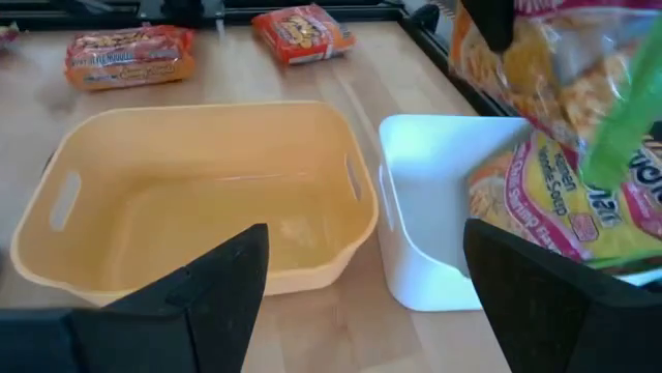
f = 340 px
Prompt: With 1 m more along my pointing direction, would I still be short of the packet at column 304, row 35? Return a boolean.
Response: false

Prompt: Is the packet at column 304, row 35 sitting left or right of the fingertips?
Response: left

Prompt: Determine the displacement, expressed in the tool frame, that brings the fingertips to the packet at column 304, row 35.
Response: left by 0.047 m, then up by 0.087 m, then forward by 0.419 m

